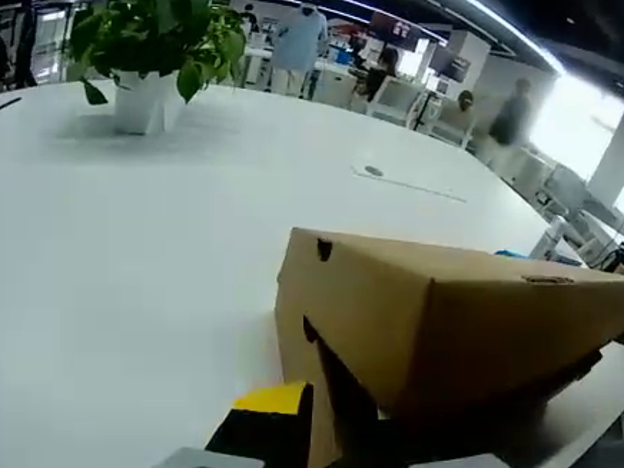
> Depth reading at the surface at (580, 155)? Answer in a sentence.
That's 3.05 meters.
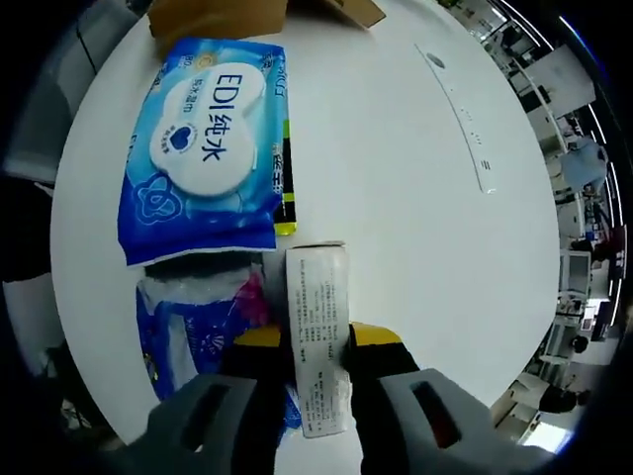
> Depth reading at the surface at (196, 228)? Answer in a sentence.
That's 0.10 meters.
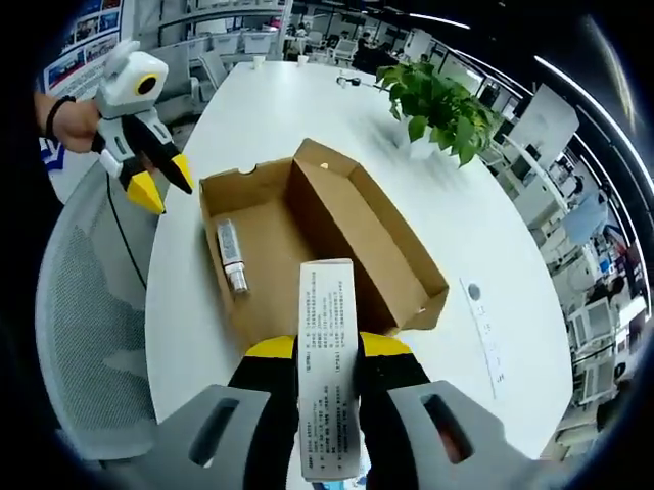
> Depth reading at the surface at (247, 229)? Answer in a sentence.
That's 0.33 meters.
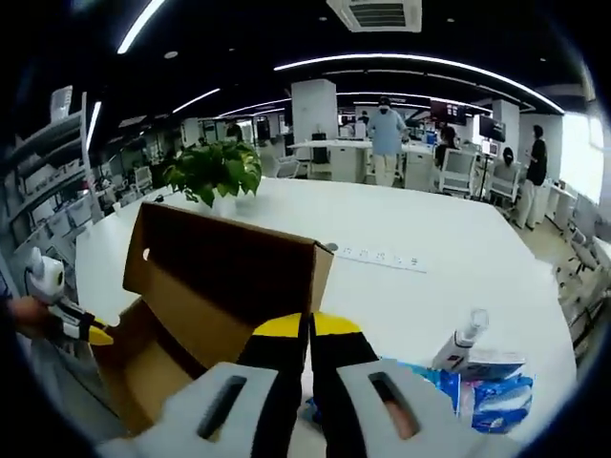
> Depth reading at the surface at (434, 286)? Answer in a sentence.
That's 0.34 meters.
